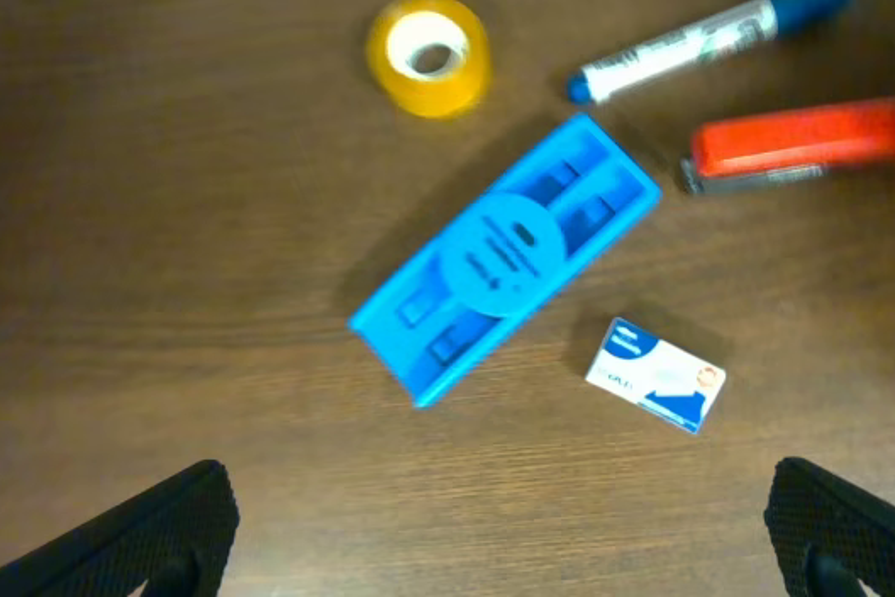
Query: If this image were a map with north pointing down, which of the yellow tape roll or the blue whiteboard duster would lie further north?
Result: the blue whiteboard duster
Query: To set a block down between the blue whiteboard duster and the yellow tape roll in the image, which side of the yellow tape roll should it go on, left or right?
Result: right
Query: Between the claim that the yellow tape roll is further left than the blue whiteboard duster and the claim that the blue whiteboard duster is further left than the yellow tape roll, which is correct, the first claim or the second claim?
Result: the first claim
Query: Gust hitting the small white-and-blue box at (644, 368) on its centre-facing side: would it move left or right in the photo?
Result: right
